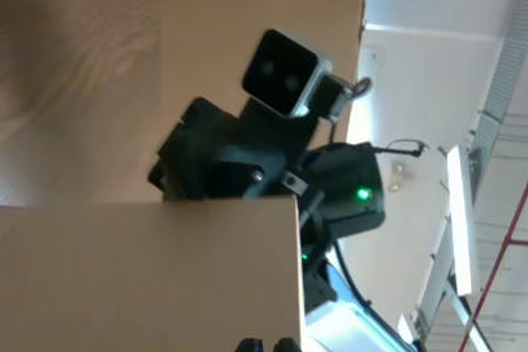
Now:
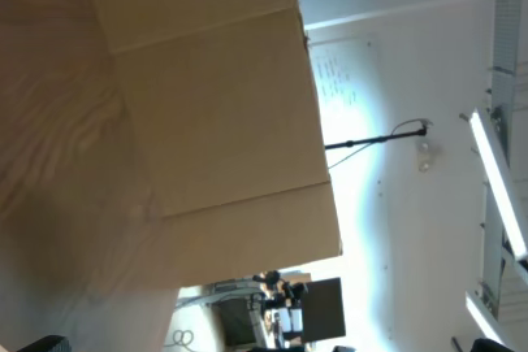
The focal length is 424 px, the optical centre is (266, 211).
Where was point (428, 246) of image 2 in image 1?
[379, 263]
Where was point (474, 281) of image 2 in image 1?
[411, 305]
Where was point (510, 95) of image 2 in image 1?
[492, 141]
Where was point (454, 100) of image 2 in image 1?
[439, 132]
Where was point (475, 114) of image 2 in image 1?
[454, 150]
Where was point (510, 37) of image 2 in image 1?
[506, 86]
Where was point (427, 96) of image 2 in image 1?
[416, 121]
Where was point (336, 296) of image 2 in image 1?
hidden
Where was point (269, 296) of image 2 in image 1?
hidden
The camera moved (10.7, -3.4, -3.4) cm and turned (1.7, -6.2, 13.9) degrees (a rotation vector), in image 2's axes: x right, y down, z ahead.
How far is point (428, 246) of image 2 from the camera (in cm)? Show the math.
Same point in image 1: (379, 263)
Lens distortion: small
Corrected for the turn = (379, 263) rotated by (-1.7, 6.2, -13.9) degrees = (441, 242)
Shift in x = 441 - 428 = 13 px
Pixels from centre = 441 - 266 = 175 px
Depth = (focal length × move right - pixels from centre × move ahead) / shift = (424 × 10.7 - 175 × (-3.4)) / 13 = (4536.8 - (-595)) / 13 = 5131.8 / 13 = 394.8 cm
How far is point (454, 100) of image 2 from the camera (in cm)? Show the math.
Same point in image 1: (439, 132)
Lens distortion: small
Corrected for the turn = (439, 132) rotated by (-1.7, 6.2, -13.9) degrees = (469, 95)
Shift in x = 469 - 454 = 15 px
Pixels from centre = 469 - 266 = 203 px
Depth = (focal length × move right - pixels from centre × move ahead) / shift = (424 × 10.7 - 203 × (-3.4)) / 15 = (4536.8 - (-690.2)) / 15 = 5227 / 15 = 348.5 cm
